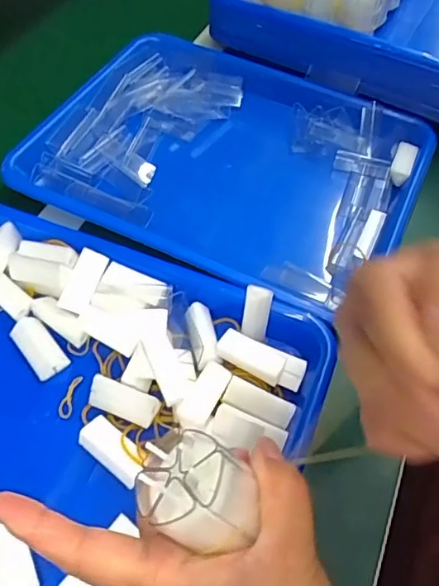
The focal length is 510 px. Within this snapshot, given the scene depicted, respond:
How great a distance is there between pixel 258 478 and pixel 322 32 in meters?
0.427

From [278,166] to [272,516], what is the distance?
0.340 m

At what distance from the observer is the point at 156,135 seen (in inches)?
19.25

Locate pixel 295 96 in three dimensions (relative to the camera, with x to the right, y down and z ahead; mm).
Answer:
(79, -204, 507)

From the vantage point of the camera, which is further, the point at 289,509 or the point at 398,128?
the point at 398,128

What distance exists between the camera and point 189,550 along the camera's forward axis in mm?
215

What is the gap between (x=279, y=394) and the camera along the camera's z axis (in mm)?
351

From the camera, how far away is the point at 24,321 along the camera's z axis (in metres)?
0.381

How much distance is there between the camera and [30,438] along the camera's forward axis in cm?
35.0

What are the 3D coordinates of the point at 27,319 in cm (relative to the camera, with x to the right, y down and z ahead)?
(-13.7, 1.7, 38.1)

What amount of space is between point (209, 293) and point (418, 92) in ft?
0.963

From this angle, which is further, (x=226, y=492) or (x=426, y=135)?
(x=426, y=135)

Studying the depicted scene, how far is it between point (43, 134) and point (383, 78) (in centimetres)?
32.8

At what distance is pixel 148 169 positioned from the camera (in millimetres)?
454

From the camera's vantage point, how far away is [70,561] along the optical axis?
20.9 centimetres

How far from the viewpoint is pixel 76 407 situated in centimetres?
35.8

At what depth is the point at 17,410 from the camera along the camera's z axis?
1.175 ft

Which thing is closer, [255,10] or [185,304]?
[185,304]

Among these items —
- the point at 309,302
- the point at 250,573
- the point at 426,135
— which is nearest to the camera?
the point at 250,573

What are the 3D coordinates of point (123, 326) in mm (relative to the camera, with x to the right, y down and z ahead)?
(-66, 22, 364)

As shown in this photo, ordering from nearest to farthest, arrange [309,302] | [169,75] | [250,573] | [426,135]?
[250,573] < [309,302] < [426,135] < [169,75]

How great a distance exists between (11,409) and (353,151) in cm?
35.2

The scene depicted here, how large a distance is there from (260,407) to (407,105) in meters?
0.336
